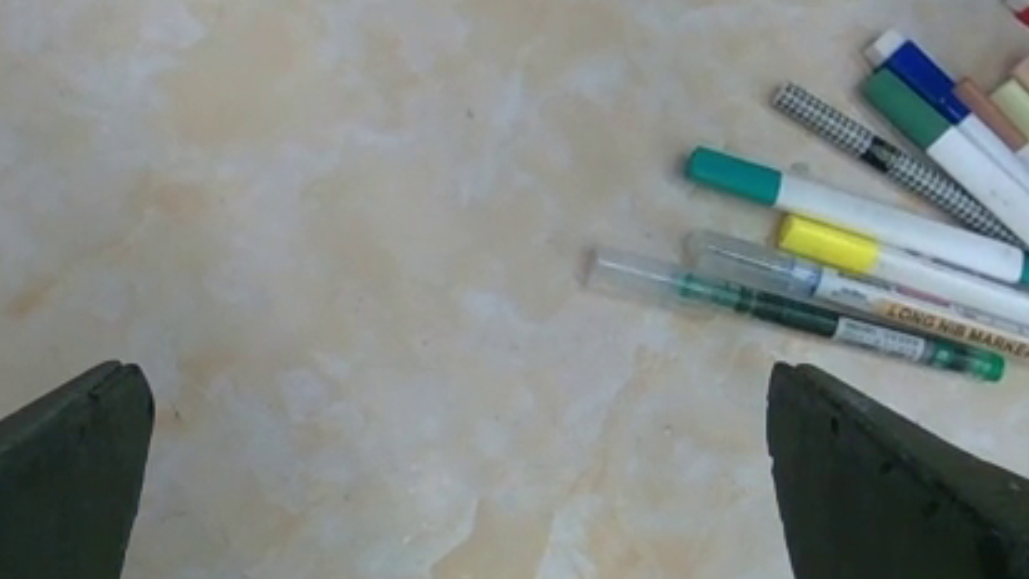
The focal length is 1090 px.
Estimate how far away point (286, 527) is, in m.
0.34
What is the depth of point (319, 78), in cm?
36.7
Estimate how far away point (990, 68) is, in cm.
38.8
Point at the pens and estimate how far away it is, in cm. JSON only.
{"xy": [977, 216], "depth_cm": 36.6}
